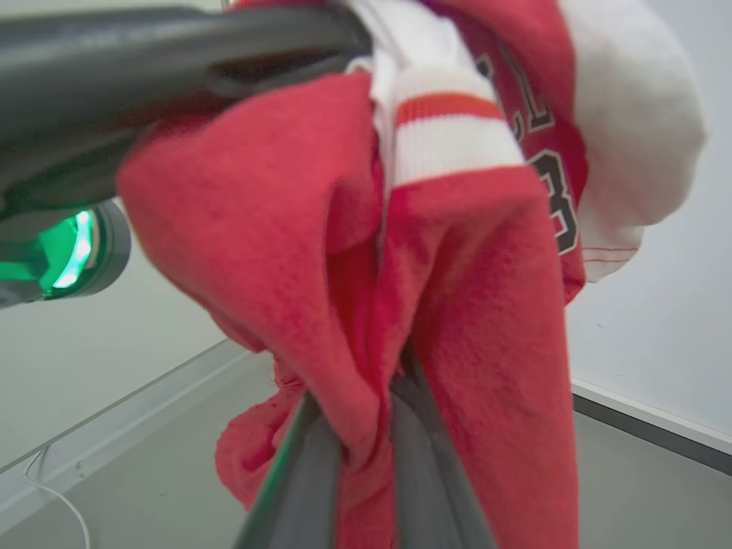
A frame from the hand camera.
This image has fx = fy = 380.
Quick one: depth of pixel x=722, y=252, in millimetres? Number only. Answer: 450
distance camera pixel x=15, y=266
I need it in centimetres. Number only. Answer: 11
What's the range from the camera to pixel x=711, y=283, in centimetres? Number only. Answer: 47
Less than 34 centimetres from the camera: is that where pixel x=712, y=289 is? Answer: no
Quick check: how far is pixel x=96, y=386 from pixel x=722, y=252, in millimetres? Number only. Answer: 957
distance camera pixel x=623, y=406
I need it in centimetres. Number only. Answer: 62
